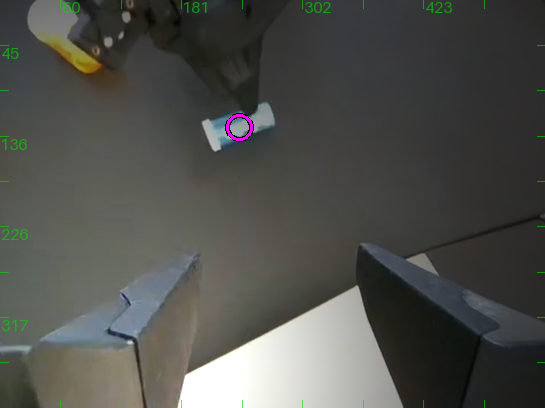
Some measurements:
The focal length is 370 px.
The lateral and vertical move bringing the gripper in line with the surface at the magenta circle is 0.025 m to the left and 0.003 m up.
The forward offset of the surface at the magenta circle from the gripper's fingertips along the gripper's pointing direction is 0.240 m.
